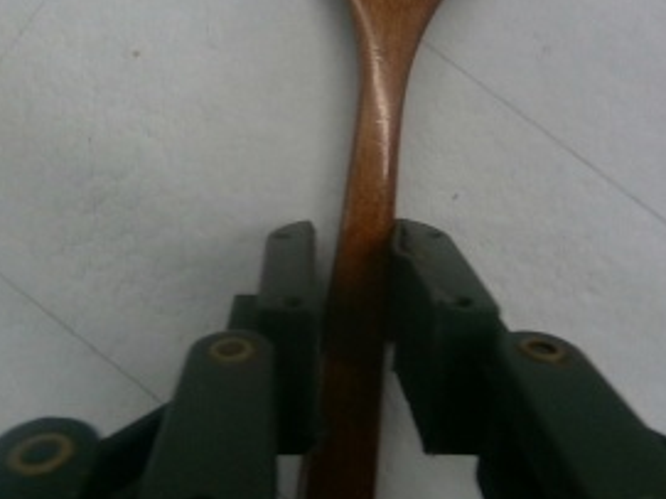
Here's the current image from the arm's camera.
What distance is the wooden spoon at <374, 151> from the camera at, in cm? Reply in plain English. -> The depth of the wooden spoon at <374, 151> is 9.1 centimeters.
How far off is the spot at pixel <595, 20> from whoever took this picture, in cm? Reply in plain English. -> In camera coordinates, the spot at pixel <595, 20> has a depth of 11.1 centimeters.
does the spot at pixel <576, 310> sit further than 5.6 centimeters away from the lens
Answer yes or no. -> Yes.
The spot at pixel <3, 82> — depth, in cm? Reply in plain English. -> By my estimate, the spot at pixel <3, 82> is 10.8 centimeters from the camera.
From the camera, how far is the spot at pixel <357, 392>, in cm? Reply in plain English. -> In this image, the depth of the spot at pixel <357, 392> is roughly 9.2 centimeters.
